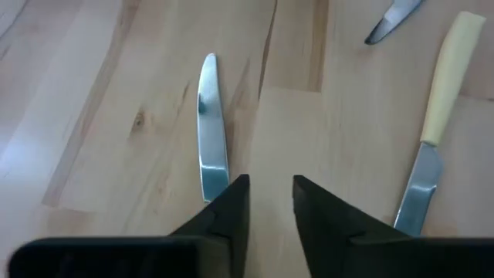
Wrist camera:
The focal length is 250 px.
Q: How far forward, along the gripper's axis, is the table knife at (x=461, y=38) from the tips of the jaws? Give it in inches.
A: 3.8 inches.
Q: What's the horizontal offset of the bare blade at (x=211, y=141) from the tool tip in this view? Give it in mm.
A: Left 36 millimetres.
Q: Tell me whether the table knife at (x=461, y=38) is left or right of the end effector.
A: Right.
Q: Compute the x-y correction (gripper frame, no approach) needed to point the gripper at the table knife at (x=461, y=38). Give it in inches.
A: Right 5.6 inches, then up 2.5 inches.
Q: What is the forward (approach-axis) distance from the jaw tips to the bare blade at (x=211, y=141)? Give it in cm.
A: 6.6 centimetres.
